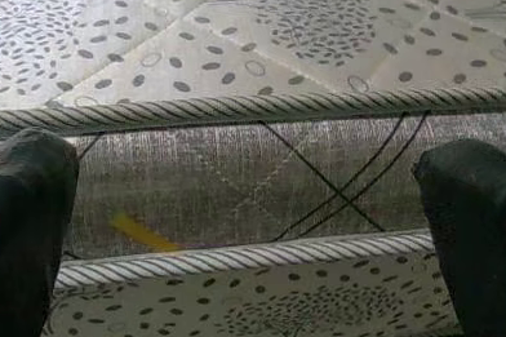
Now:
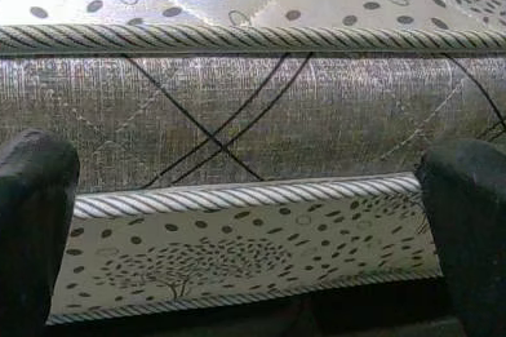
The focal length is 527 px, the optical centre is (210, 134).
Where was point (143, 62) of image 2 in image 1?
[278, 127]
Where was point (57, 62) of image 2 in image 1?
[204, 131]
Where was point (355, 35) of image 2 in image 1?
[468, 92]
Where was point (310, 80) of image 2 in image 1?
[428, 137]
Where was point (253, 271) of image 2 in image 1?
[364, 319]
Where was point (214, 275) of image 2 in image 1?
[326, 323]
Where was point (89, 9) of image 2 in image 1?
[224, 82]
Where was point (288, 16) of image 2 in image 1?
[401, 78]
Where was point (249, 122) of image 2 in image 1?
[374, 177]
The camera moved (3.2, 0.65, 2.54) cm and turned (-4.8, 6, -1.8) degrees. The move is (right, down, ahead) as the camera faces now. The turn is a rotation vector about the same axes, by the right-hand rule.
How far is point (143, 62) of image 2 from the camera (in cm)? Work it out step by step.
Match in image 1: (278, 127)
Lens distortion: small
Without the rotation = (278, 127) rotated by (4.8, -6, 1.8) degrees = (223, 84)
Parallax in x = 223 − 143 = 80 px
Pixels from centre = 223 − 210 = 13 px
Depth = (focal length × move right − pixels from centre × move ahead) ÷ parallax = (527 × 3.2 − 13 × 2.54) ÷ 80 = (1686.4 − 33.02) ÷ 80 = 1653.38 ÷ 80 = 20.7 cm
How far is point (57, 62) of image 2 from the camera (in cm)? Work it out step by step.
Match in image 1: (204, 131)
Lens distortion: small
Without the rotation = (204, 131) rotated by (4.8, -6, 1.8) degrees = (149, 85)
Parallax in x = 149 − 57 = 92 px
Pixels from centre = 149 − 210 = -61 px
Depth = (focal length × move right − pixels from centre × move ahead) ÷ parallax = (527 × 3.2 − (-61) × 2.54) ÷ 92 = (1686.4 − (-154.94)) ÷ 92 = 1841.34 ÷ 92 = 20.0 cm
